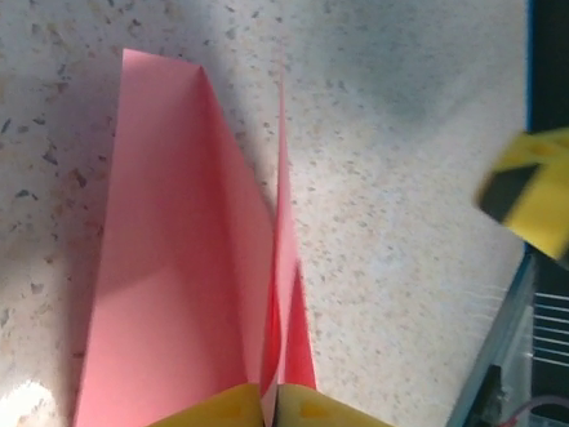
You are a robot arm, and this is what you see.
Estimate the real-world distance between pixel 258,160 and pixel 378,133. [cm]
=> About 9.7cm
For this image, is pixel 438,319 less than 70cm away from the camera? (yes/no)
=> Yes
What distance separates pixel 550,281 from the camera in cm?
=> About 67.9cm
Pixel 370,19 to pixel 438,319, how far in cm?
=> About 21.6cm
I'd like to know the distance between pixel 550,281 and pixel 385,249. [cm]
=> About 51.2cm
